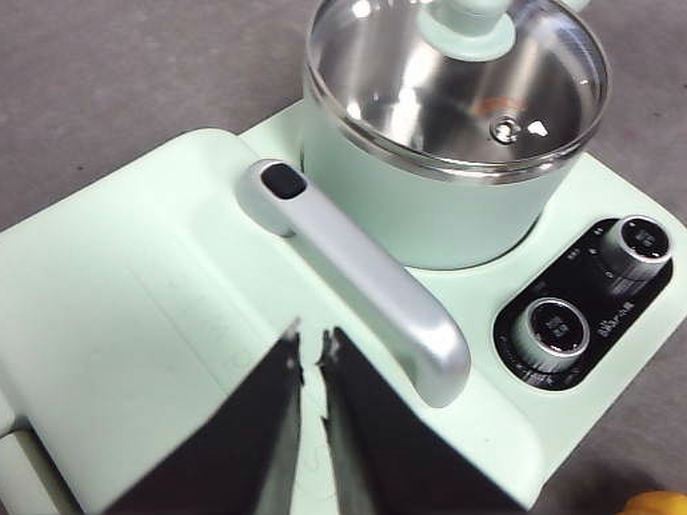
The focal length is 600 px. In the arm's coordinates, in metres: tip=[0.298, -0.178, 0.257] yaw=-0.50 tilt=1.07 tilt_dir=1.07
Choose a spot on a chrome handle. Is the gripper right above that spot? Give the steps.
Chrome handle: at (364, 275)
Spot straight below the gripper: (314, 504)
Error right in the picture ≈ 0.022 m
Error up in the picture ≈ 0.080 m
Picture right, in the arm's axes = (cos(yaw), sin(yaw)) = (cos(-0.50), sin(-0.50)) = (0.878, -0.479)
Picture up, in the arm's axes = (-sin(yaw), cos(yaw)) = (0.479, 0.878)
Move = error right × picture right + error up × picture up = 0.022 × (0.878, -0.479) + 0.080 × (0.479, 0.878) = (0.058, 0.060) m
Goal = tip + move = (0.298, -0.178) + (0.058, 0.060) = (0.356, -0.118) m
Length of the move = √(0.058² + 0.060²) = 0.083 m
Lined up (within 0.02 m)? 0.083 ≥ 0.02, so no
